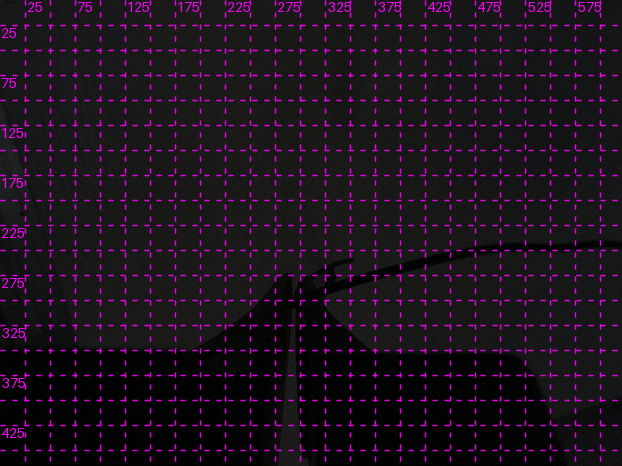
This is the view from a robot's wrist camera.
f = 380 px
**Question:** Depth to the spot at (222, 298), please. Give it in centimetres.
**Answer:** 28.9 cm

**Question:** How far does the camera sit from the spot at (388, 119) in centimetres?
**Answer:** 27.7 cm

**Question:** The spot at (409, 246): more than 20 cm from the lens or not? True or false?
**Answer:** True

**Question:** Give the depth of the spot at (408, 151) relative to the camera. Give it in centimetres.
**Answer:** 29.1 cm

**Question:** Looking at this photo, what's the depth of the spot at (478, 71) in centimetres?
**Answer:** 28.4 cm

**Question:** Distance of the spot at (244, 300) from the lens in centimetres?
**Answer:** 29.6 cm

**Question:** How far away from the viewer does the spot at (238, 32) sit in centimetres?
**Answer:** 22.7 cm

